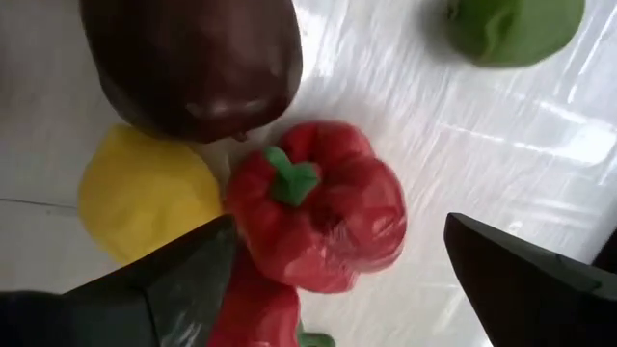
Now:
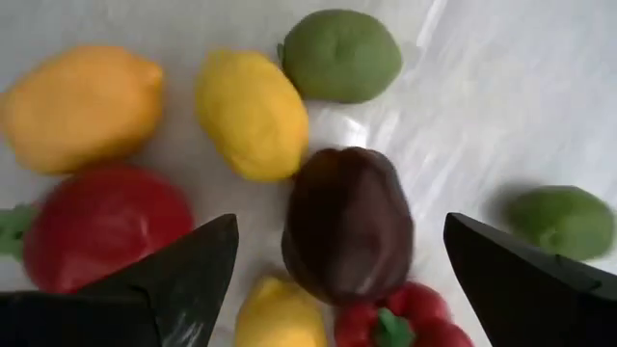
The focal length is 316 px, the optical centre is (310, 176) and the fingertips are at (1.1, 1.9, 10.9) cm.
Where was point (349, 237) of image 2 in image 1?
out of view
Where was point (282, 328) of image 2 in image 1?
[143, 179]
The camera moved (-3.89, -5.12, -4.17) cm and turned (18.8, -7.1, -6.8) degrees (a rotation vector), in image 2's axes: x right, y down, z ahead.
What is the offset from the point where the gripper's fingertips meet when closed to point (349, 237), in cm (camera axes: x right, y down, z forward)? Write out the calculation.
In image 1: out of view, so can't triangulate
Estimated depth ≈ 13.4 cm
Right of the camera = (x − centre x) × depth ÷ focal length = (349 − 310) × 13.4 ÷ 316 = 1.7 cm
Down from the camera = (y − centre y) × depth ÷ focal length = (237 − 176) × 13.4 ÷ 316 = 2.6 cm
Offset = (right, down, depth) − fingertips = (1.7, 2.6, 13.4) − (1.1, 1.9, 10.9) = (0.6, 0.7, 2.5) cm
If I closed now, would that point be between the fingertips? no
